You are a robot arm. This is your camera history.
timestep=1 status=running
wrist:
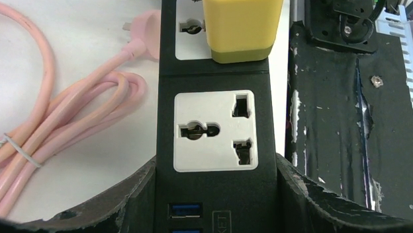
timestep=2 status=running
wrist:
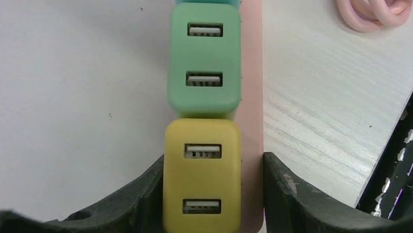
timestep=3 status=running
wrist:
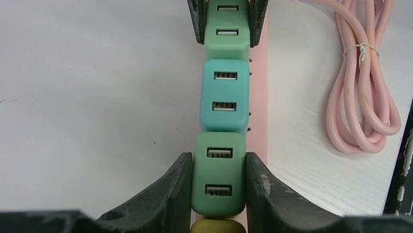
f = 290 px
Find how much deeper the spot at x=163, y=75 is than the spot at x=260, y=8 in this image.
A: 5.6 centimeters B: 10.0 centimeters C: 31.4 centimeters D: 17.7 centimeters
B
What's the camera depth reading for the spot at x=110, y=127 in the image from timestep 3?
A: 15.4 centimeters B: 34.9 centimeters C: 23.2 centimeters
C
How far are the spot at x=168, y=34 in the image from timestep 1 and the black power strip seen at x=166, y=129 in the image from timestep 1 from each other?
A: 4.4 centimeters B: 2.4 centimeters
A
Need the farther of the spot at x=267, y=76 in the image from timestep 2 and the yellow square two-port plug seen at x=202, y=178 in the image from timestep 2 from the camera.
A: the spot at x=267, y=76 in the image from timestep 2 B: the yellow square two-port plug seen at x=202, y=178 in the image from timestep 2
A
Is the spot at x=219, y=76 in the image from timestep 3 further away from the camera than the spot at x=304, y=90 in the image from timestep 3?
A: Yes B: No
B
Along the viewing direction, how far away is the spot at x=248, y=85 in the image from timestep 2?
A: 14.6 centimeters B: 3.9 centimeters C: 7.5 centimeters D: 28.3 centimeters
A
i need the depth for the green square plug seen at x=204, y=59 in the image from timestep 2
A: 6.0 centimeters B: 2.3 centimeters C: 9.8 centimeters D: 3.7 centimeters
C
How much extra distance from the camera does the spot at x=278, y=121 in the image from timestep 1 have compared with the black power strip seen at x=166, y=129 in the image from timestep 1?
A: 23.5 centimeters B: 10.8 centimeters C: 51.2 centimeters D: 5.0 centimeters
B
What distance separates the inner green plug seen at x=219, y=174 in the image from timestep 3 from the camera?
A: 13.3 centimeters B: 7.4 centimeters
A
